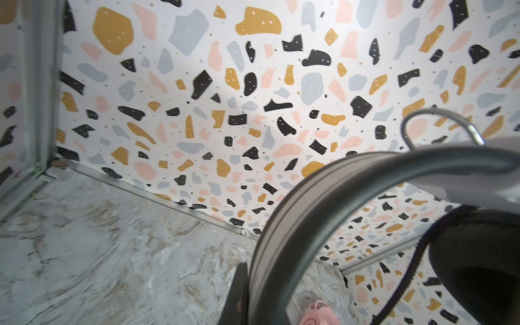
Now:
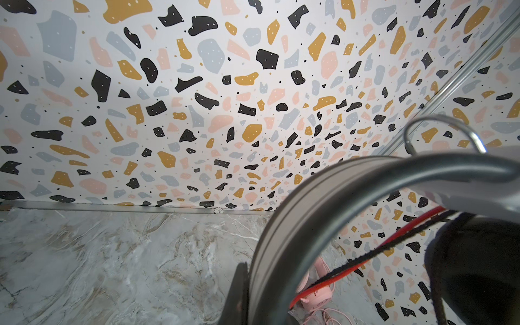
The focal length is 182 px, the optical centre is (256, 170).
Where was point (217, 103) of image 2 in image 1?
[294, 132]
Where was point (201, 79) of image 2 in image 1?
[291, 106]
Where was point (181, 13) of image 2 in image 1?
[304, 44]
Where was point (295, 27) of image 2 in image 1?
[400, 86]
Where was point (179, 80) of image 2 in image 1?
[271, 101]
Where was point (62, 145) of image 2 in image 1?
[138, 126]
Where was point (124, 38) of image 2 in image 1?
[243, 50]
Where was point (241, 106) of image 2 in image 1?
[315, 141]
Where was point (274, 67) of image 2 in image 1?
[362, 116]
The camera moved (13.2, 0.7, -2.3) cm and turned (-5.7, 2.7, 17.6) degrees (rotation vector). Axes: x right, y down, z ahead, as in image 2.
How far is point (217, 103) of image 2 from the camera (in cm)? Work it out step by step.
Same point in image 1: (294, 132)
Lens distortion: small
Without the rotation = (294, 132) rotated by (5.7, -2.7, -17.6) degrees = (270, 105)
Parallax in x = 270 - 217 = 53 px
Pixels from centre = 270 - 256 = 14 px
Depth = (focal length * move right - pixels from centre * move ahead) / parallax = (182 * 13.2 - 14 * (-2.3)) / 53 = (2402.4 - (-32.2)) / 53 = 2434.6 / 53 = 45.9 cm
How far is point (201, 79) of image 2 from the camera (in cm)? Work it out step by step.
Same point in image 1: (291, 106)
Lens distortion: small, but non-square pixels can throw off triangulation
Depth by eye ~ 40.9 cm
